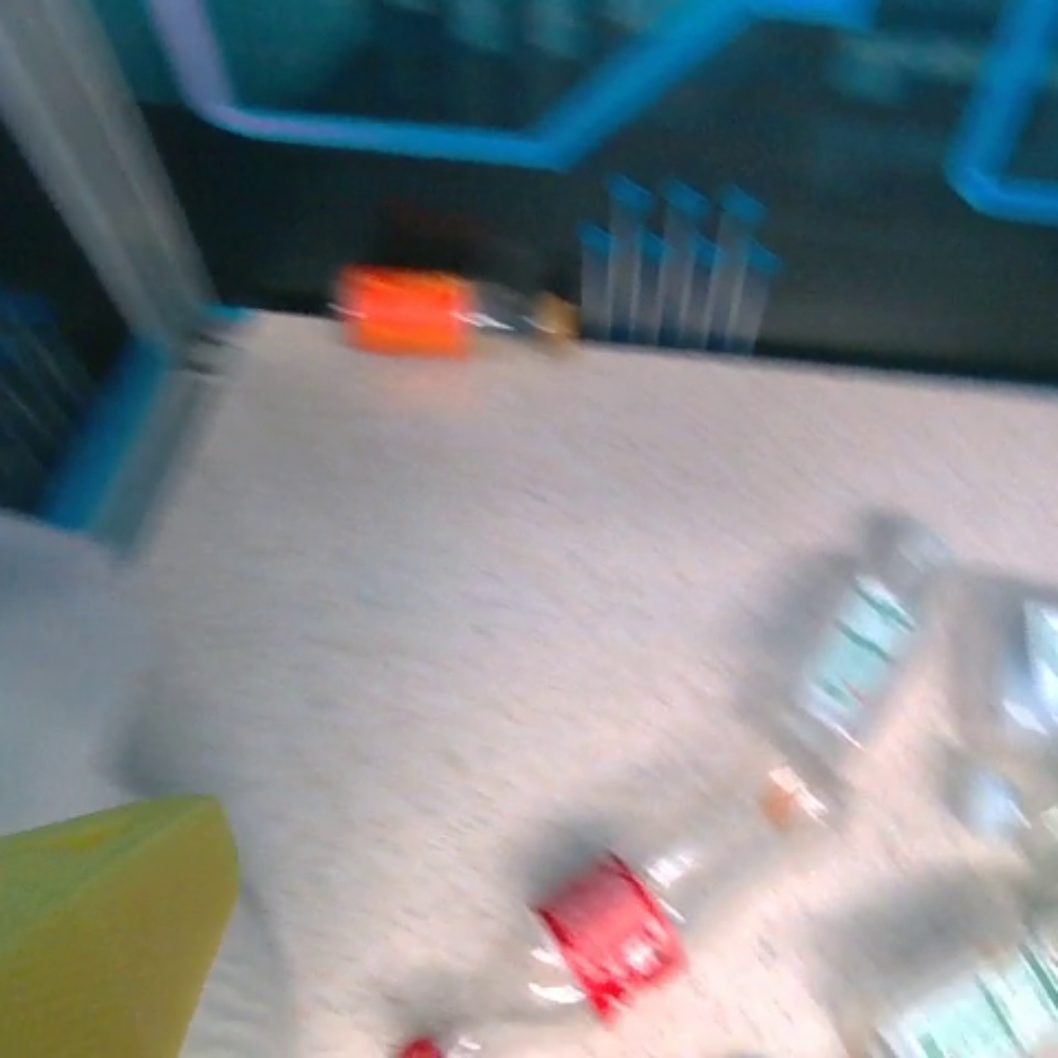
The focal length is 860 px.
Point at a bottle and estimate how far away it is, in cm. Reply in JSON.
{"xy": [611, 935], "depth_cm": 37.1}
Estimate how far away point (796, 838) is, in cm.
46.0
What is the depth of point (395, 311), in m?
0.581
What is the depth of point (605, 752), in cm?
47.9
